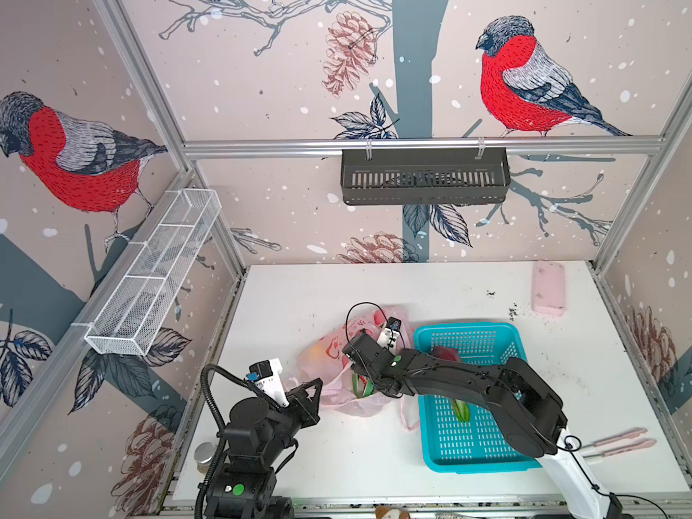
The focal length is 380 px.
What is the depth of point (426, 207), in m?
1.147
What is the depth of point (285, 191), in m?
1.088
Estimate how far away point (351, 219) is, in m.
1.158
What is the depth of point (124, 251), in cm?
77.2
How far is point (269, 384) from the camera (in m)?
0.679
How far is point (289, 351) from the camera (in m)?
1.038
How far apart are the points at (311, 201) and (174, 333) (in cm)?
51.1
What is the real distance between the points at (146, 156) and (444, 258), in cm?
86.1
